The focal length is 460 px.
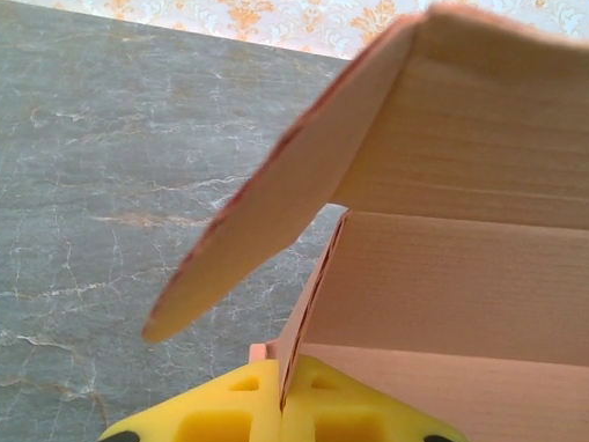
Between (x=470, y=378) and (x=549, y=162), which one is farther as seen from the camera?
(x=470, y=378)

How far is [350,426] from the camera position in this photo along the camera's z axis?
72mm

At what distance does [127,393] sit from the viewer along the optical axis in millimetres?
172

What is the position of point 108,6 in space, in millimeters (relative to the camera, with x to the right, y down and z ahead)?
(-207, -239, 492)

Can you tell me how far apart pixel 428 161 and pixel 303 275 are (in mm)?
172

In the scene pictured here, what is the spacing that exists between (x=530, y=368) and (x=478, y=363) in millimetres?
17

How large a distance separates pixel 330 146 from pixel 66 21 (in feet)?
1.681

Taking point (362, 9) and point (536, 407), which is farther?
point (362, 9)

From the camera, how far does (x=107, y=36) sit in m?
0.446

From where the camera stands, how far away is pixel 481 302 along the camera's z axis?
0.112 m

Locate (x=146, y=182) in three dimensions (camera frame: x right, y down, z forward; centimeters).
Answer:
(-9.0, -2.4, 27.4)

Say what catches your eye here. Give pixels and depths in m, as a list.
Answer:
- paper box (488,275): 0.100 m

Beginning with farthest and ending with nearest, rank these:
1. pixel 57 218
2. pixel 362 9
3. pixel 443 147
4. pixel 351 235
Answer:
pixel 362 9 > pixel 57 218 > pixel 351 235 > pixel 443 147

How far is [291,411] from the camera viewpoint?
0.071m

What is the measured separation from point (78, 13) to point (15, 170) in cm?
30.5

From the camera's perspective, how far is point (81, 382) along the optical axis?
0.173 metres

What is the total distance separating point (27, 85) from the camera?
1.138 feet

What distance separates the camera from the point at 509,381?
0.483ft
